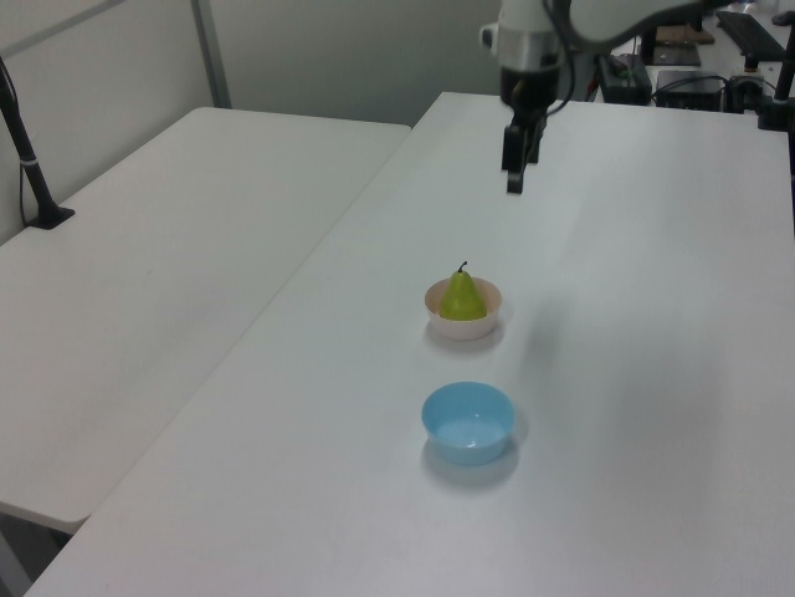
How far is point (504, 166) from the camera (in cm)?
100.0
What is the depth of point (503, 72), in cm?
98.0
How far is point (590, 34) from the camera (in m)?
0.814
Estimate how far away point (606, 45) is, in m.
0.827
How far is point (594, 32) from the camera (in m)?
0.811
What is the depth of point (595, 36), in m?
0.815
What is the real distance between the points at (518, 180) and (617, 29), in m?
0.264
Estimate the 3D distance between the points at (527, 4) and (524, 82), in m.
0.101
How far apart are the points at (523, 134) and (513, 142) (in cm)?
1.7
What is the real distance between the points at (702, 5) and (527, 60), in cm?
21.9
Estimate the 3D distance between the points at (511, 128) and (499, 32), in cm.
11.8
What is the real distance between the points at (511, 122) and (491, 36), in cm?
11.3
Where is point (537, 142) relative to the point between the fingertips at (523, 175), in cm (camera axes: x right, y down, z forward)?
2.1, -5.0, 1.0
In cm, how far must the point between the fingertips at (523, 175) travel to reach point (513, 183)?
5.9
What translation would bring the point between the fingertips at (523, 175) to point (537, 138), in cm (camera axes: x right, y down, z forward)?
2.1, -5.5, 0.7
